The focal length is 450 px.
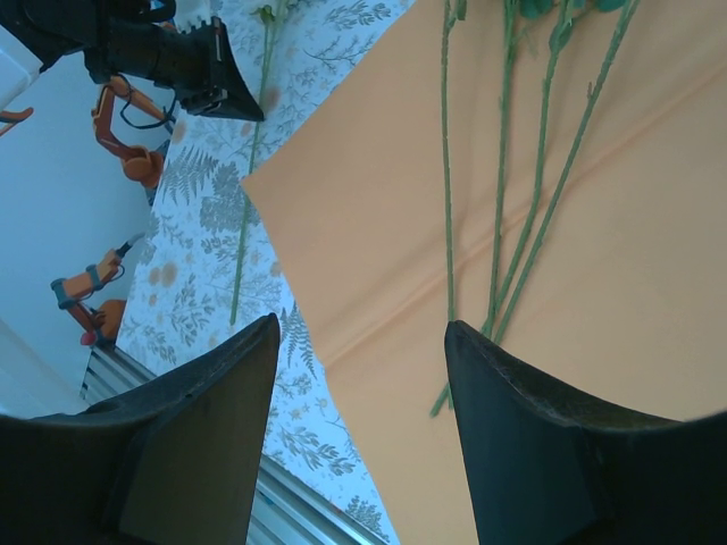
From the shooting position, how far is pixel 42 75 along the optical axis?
0.645 m

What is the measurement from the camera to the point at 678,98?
1.088ft

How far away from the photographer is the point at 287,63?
60.1 centimetres

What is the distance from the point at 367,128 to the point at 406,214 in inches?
4.68

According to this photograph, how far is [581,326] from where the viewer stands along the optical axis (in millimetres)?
347

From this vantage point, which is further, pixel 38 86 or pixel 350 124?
pixel 38 86

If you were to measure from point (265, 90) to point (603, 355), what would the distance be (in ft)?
1.745

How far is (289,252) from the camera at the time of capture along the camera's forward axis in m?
0.544

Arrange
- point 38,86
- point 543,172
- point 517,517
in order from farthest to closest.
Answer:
1. point 38,86
2. point 543,172
3. point 517,517

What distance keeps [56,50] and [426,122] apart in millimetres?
341

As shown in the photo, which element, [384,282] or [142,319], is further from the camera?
[142,319]

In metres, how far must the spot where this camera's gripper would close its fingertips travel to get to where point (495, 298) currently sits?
0.264

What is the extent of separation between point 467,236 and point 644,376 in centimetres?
17.8

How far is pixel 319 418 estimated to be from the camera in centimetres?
47.9

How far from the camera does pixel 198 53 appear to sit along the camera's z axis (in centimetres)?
49.4

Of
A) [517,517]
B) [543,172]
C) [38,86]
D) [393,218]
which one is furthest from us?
[38,86]

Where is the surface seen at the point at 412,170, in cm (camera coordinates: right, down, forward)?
(4.8, -10.2, 45.8)

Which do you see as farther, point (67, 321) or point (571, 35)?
point (67, 321)

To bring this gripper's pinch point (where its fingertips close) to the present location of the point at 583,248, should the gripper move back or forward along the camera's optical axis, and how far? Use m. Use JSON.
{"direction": "forward", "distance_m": 0.205}

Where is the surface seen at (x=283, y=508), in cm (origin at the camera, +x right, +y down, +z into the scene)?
(-9.1, 26.2, 48.9)

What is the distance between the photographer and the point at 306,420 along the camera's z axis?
1.607ft

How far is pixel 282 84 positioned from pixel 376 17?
0.156 meters

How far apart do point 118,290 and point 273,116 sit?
1.492 feet

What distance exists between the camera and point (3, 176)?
63.7 centimetres

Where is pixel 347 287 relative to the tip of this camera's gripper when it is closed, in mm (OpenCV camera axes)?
(-19, -1, 335)

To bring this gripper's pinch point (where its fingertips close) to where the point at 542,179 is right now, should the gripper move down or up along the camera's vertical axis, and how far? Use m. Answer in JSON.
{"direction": "up", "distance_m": 0.097}

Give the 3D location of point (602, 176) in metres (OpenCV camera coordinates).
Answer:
(0.189, -0.075, 0.354)
